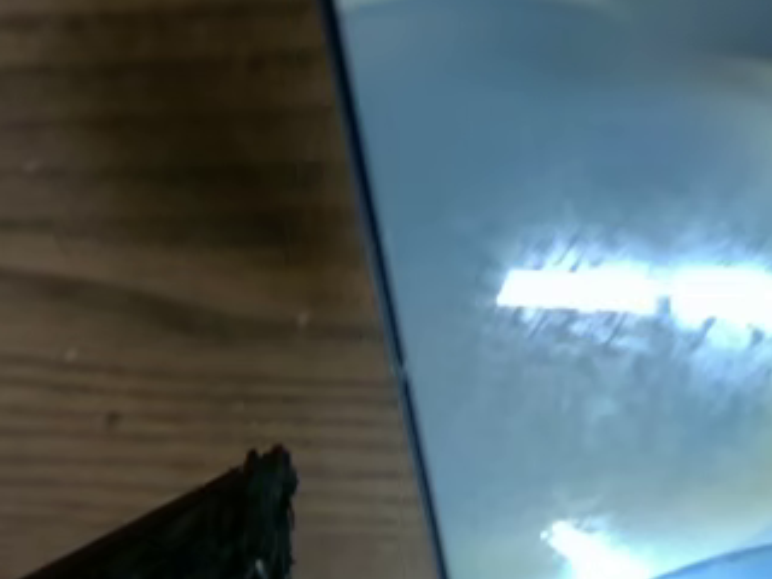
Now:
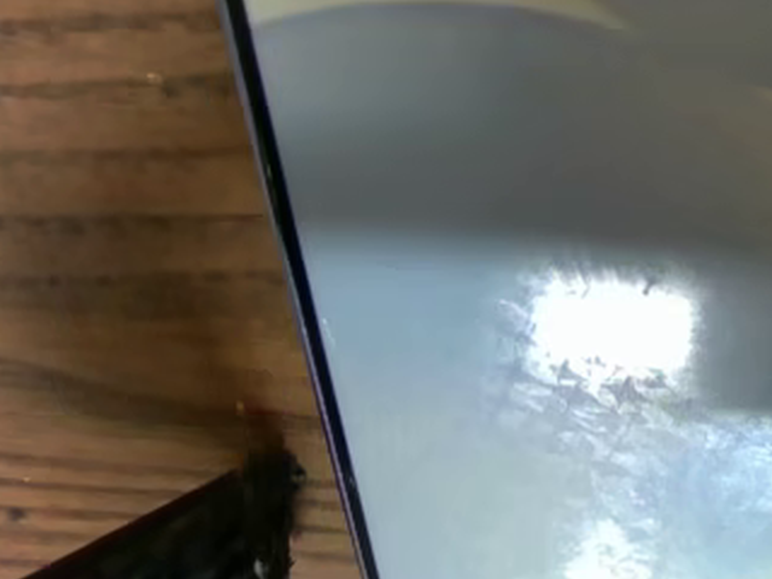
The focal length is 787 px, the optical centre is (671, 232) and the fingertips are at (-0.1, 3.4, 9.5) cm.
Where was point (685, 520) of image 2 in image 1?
[668, 406]
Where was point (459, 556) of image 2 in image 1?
[499, 462]
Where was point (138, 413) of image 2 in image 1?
[221, 328]
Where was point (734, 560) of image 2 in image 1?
[707, 431]
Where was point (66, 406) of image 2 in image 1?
[159, 324]
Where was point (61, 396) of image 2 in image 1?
[156, 316]
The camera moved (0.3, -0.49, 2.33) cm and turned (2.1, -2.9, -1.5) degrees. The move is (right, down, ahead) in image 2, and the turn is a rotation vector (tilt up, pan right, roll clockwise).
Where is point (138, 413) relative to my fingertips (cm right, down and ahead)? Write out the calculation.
Match in image 1: (221, 328)
Lens distortion: small
With the camera's turn undone = (221, 328) rotated by (-2.1, 2.9, 1.5) degrees = (268, 343)
Shift in x = 268 - 138 = 130 px
Pixels from centre = 268 - 671 = -403 px
Depth = (focal length × move right - pixels from centre × move ahead) / shift = (787 × 0.3 - (-403) × 2.33) / 130 = (236.1 - (-938.99)) / 130 = 1175.09 / 130 = 9.0 cm
Right of the camera = (x - centre x) × depth / focal length = (138 - 671) × 9.0 / 787 = -6.1 cm
Down from the camera = (y - centre y) × depth / focal length = (413 - 232) × 9.0 / 787 = 2.1 cm
Offset = (right, down, depth) - fingertips = (-6.1, 2.1, 9.0) - (-0.1, 3.4, 9.5) = (-6.0, -1.3, -0.5) cm
If I closed now, would that point be between the fingertips? no
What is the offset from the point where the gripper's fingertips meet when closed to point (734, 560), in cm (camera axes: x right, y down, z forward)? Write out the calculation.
Match in image 1: (707, 431)
Lens distortion: small
With the camera's turn undone = (707, 431) rotated by (-2.1, 2.9, 1.5) degrees = (742, 464)
Shift in y = 464 - 560 = -96 px
Pixels from centre = 464 - 232 = 232 px
Depth = (focal length × move down - pixels from centre × move ahead) / shift = (787 × (-0.49) - 232 × 2.33) / (-96) = (-385.63 - 540.56) / (-96) = -926.19 / (-96) = 9.6 cm
Right of the camera = (x - centre x) × depth / focal length = (734 - 671) × 9.6 / 787 = 0.8 cm
Down from the camera = (y - centre y) × depth / focal length = (560 - 232) × 9.6 / 787 = 4.0 cm
Offset = (right, down, depth) - fingertips = (0.8, 4.0, 9.6) - (-0.1, 3.4, 9.5) = (0.9, 0.6, 0.1) cm
If I closed now, would that point be between the fingertips? yes
